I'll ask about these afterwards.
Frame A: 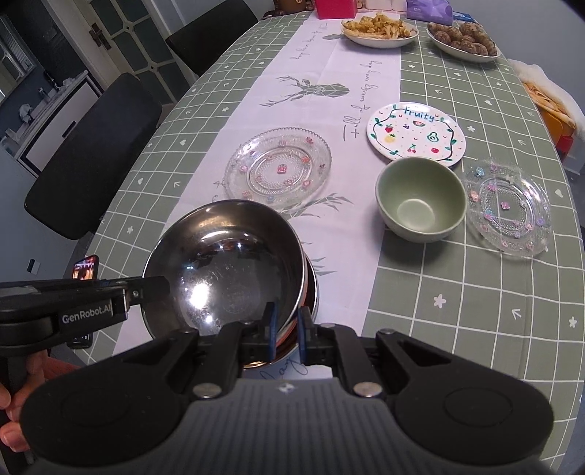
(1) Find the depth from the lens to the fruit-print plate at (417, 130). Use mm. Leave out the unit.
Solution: 343
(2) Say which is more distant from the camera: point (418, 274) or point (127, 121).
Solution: point (127, 121)
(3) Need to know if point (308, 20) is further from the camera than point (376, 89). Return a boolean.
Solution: True
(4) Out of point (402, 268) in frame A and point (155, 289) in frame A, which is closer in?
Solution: point (155, 289) in frame A
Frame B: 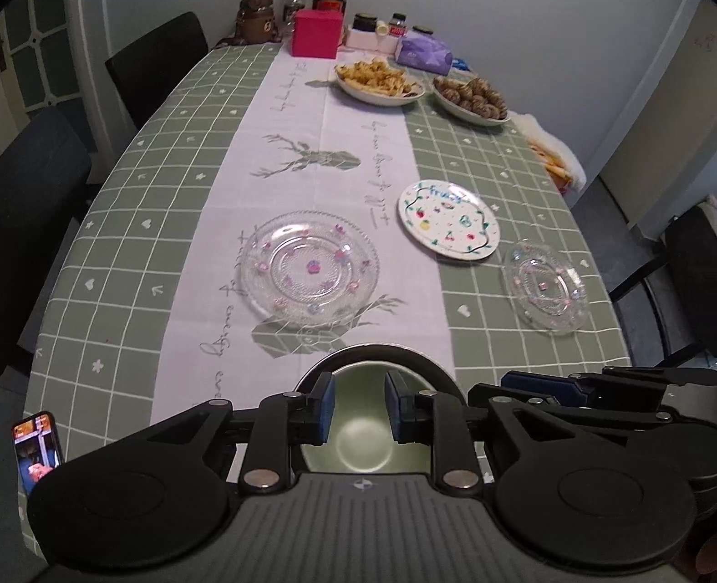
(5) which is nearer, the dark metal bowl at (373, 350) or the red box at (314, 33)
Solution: dark metal bowl
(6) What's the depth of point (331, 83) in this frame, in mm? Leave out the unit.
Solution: 632
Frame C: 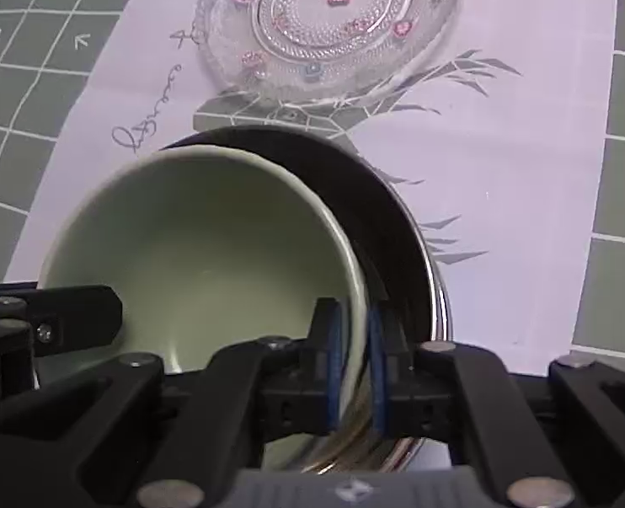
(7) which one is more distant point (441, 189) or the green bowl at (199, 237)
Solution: point (441, 189)
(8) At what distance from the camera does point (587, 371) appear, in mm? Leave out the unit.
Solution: 86
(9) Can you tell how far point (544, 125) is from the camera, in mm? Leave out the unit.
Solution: 265
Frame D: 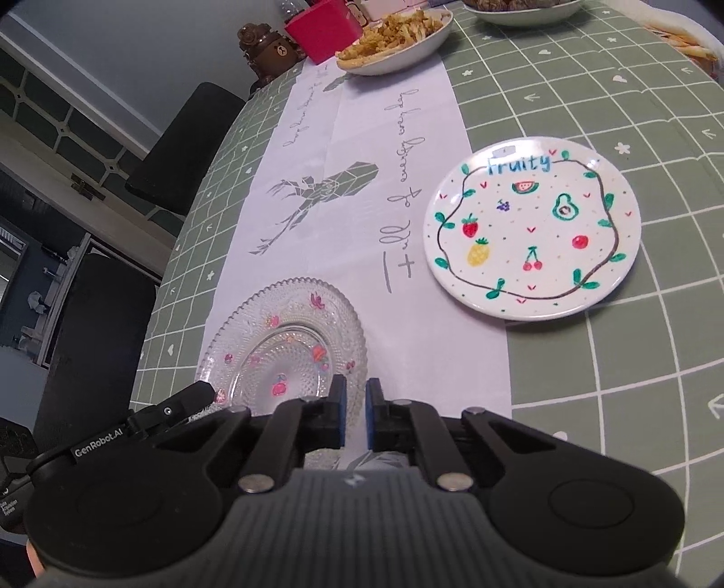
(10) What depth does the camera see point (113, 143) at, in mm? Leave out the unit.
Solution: 1099
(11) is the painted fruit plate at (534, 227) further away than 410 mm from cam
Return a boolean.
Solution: False
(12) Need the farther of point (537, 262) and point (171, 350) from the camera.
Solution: point (171, 350)
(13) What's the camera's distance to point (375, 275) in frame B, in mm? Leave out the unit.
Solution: 381
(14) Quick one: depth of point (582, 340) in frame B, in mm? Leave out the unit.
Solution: 385
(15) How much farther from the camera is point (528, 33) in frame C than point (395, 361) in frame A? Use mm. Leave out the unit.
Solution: 213
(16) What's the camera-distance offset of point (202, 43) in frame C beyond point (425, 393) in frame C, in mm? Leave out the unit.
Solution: 247
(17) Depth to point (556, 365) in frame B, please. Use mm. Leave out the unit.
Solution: 358
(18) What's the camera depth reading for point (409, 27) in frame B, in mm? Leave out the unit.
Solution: 818
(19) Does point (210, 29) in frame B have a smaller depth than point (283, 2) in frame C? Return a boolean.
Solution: False
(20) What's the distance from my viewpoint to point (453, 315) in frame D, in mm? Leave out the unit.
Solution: 201
